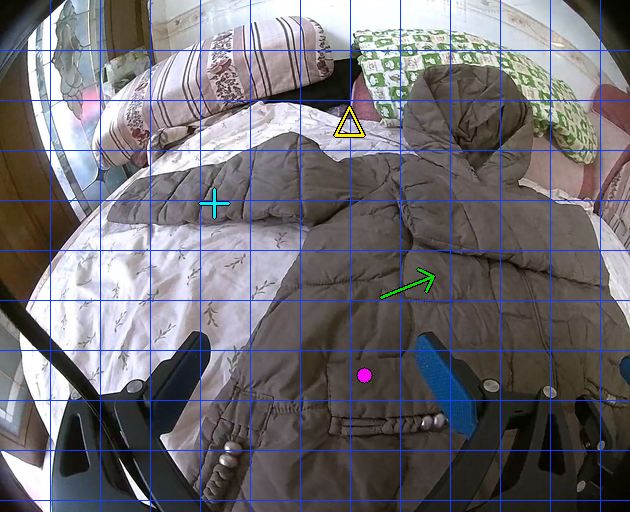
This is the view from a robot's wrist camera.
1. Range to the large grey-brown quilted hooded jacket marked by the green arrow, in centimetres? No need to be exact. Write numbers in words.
twenty-one centimetres
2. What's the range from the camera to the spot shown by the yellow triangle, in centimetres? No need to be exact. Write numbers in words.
forty-nine centimetres
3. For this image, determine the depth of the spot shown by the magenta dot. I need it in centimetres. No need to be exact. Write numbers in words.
sixteen centimetres
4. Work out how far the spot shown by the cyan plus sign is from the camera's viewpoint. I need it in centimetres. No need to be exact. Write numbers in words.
thirty centimetres
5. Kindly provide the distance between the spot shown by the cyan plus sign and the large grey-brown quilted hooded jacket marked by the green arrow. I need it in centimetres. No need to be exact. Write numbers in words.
twenty-eight centimetres
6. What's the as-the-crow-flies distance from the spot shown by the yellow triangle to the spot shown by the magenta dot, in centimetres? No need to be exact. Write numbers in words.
fifty-three centimetres
